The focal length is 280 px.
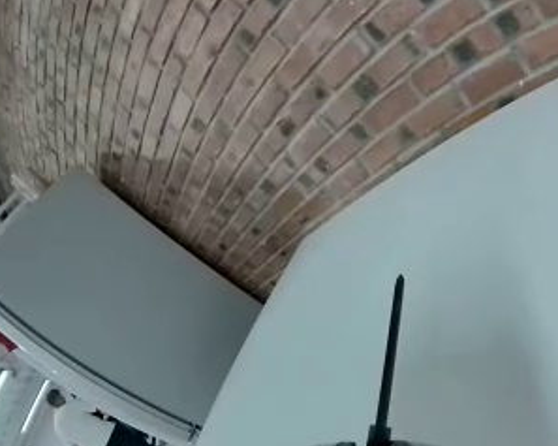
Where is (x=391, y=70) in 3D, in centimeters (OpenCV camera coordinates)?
(17.9, -28.0, 47.4)

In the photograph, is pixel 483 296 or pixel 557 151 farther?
pixel 557 151

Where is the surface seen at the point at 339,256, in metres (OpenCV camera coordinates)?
(0.107, 0.059, 0.508)

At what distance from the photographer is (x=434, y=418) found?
0.137m

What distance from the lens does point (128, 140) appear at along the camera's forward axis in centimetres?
91.4

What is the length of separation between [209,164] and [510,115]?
71.2cm

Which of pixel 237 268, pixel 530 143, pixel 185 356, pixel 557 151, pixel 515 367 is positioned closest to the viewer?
pixel 515 367

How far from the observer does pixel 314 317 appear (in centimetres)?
42.2

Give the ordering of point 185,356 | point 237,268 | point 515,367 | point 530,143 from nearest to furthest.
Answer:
point 515,367 → point 530,143 → point 185,356 → point 237,268

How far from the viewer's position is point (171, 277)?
3.185 feet

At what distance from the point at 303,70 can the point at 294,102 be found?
0.229ft

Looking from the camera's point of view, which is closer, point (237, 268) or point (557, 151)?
point (557, 151)

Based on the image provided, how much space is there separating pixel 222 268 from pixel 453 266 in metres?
1.016

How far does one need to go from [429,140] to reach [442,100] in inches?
3.19

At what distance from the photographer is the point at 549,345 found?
0.104m

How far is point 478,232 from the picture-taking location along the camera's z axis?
0.237 metres

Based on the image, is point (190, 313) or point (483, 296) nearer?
point (483, 296)

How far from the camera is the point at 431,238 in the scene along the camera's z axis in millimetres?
303

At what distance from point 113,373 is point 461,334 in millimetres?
910

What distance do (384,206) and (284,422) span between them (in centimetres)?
39.5

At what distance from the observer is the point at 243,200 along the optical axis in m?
0.858

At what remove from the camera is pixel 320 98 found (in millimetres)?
573

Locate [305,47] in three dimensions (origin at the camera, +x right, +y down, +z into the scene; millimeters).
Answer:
(32, -327, 527)
